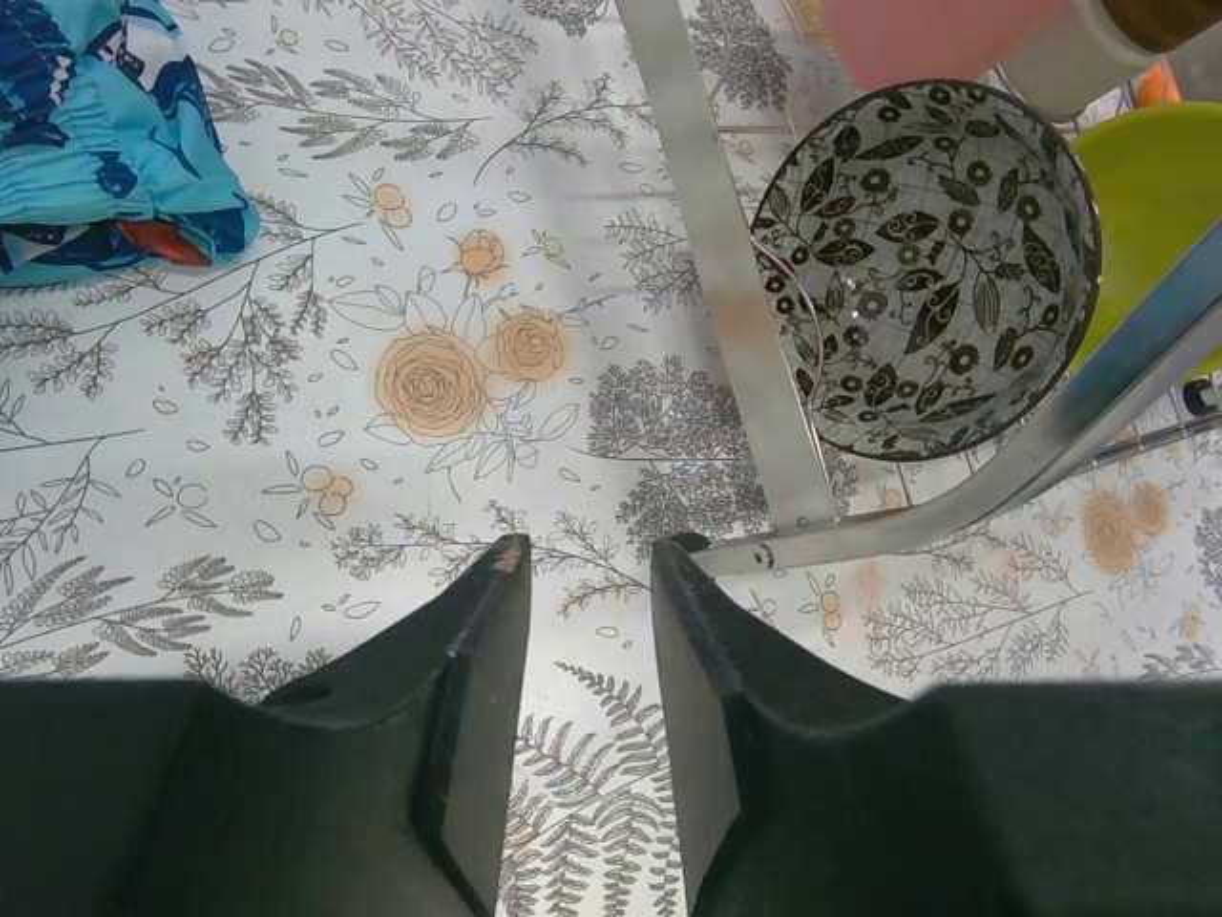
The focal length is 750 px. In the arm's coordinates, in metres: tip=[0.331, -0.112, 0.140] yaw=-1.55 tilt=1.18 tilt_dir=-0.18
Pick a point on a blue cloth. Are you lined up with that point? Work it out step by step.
Blue cloth: at (107, 132)
Spot straight below the gripper: (445, 598)
Gap right in the picture ~ -0.109 m
Gap up in the picture ~ 0.113 m
Picture right, in the arm's axes = (cos(yaw), sin(yaw)) = (cos(-1.55), sin(-1.55)) = (0.021, -1.000)
Picture up, in the arm's axes = (-sin(yaw), cos(yaw)) = (1.000, 0.021)
Move = gap right * picture right + gap up * picture up = -0.109 * (0.021, -1.000) + 0.113 * (1.000, 0.021) = (0.111, 0.111) m
Goal = tip + move = (0.331, -0.112) + (0.111, 0.111) = (0.442, -0.001) m
Distance to move = sqrt(0.111**2 + 0.111**2) = 0.157 m
Lined up (within 0.02 m)? 0.157 >= 0.02, so no
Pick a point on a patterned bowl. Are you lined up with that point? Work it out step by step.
Patterned bowl: at (930, 214)
Spot straight below the gripper: (445, 598)
Gap right in the picture ~ 0.147 m
Gap up in the picture ~ 0.134 m
Picture right, in the arm's axes = (cos(yaw), sin(yaw)) = (cos(-1.55), sin(-1.55)) = (0.021, -1.000)
Picture up, in the arm's axes = (-sin(yaw), cos(yaw)) = (1.000, 0.021)
Move = gap right * picture right + gap up * picture up = 0.147 * (0.021, -1.000) + 0.134 * (1.000, 0.021) = (0.137, -0.144) m
Goal = tip + move = (0.331, -0.112) + (0.137, -0.144) = (0.468, -0.256) m
Distance to move = sqrt(0.137**2 + (-0.144)**2) = 0.199 m
Lined up (within 0.02 m)? 0.199 >= 0.02, so no
